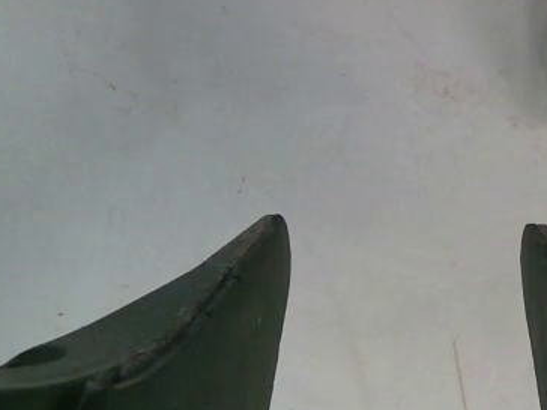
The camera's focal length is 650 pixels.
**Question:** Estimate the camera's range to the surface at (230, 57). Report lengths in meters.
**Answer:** About 0.215 m.

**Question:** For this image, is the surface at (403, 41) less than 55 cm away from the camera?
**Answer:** Yes.

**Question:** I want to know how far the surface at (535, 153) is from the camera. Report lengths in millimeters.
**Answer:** About 238 mm.

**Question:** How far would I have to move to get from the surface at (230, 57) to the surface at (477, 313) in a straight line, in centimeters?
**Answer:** About 12.8 cm.

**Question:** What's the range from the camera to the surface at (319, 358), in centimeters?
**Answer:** About 22.5 cm.

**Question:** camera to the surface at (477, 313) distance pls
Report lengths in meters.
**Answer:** About 0.236 m.

